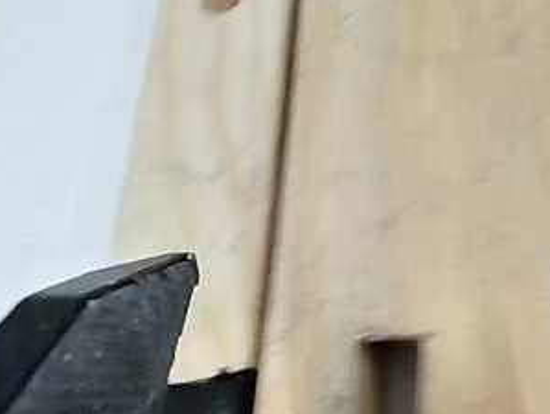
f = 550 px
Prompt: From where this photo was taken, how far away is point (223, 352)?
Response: about 12.5 cm

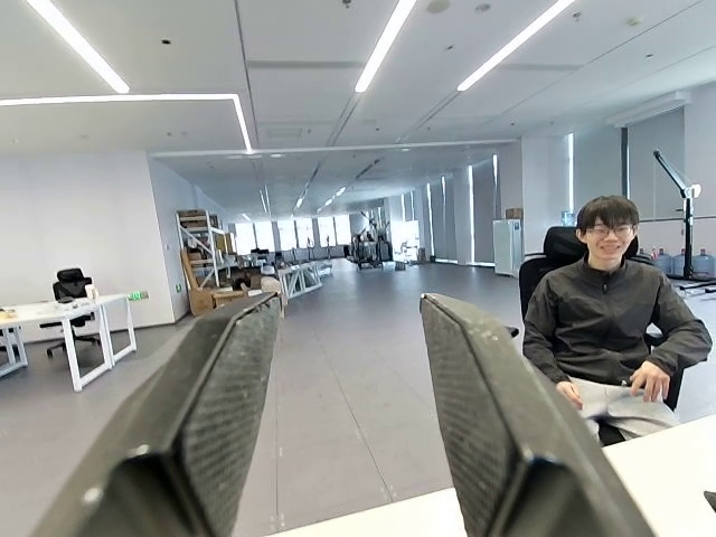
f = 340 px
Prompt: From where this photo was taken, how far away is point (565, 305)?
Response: about 124.2 cm

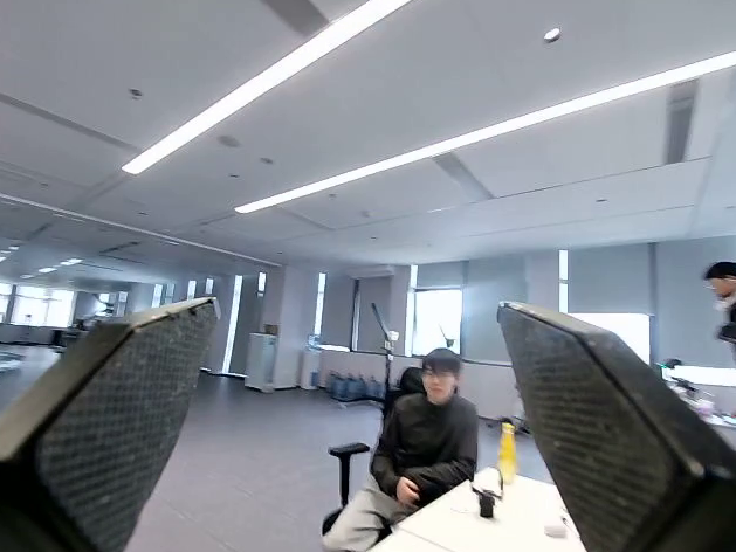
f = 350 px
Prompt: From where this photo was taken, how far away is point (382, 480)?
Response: about 138.6 cm

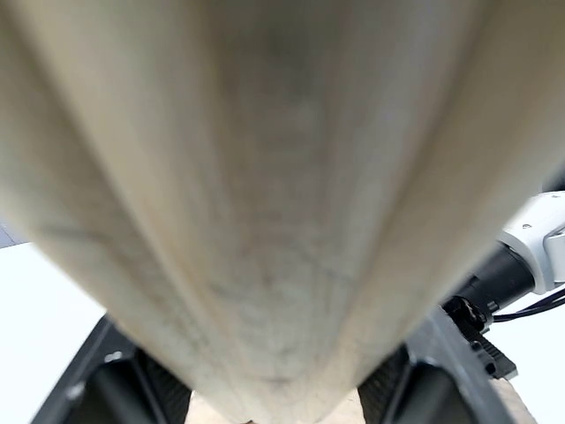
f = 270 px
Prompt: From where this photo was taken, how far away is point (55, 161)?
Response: about 4.0 cm

